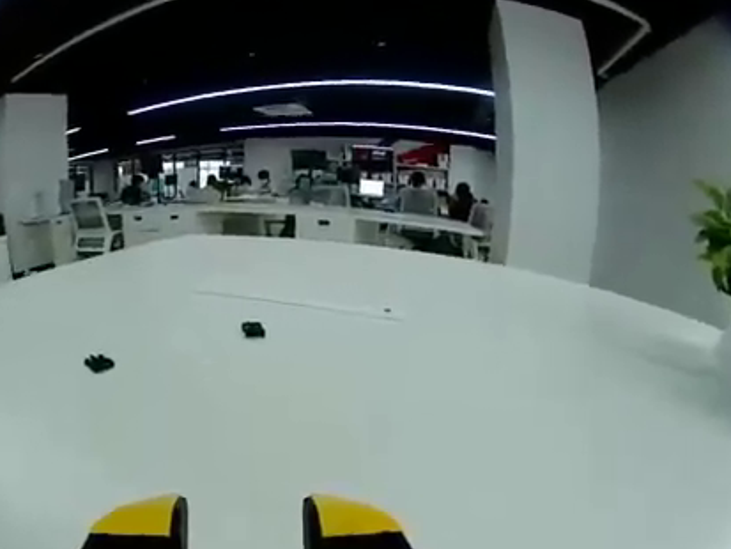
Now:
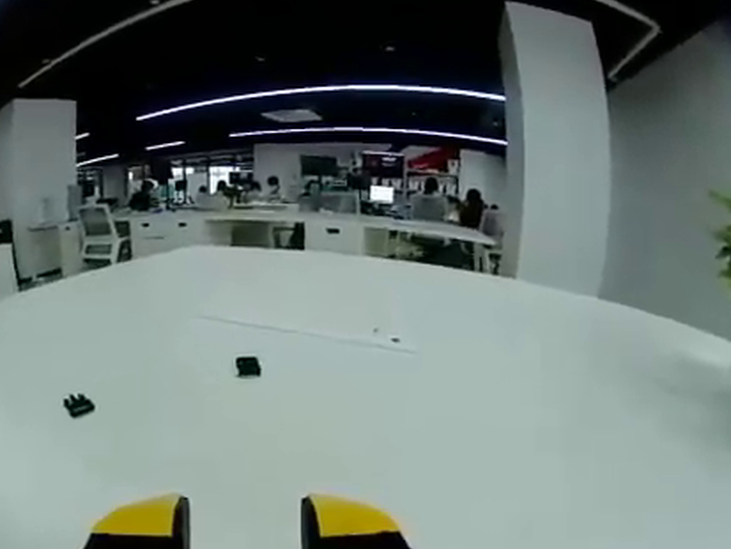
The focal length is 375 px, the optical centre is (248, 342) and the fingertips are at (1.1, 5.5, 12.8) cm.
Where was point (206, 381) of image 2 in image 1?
[209, 352]
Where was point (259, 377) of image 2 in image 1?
[264, 340]
